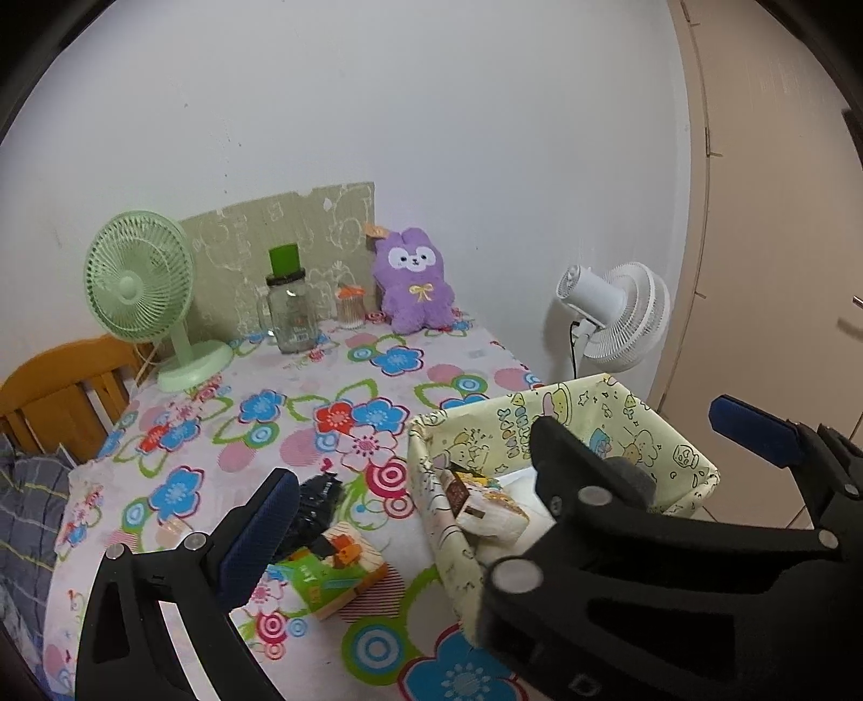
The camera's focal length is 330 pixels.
The true width of the purple plush rabbit is 0.119 meters.
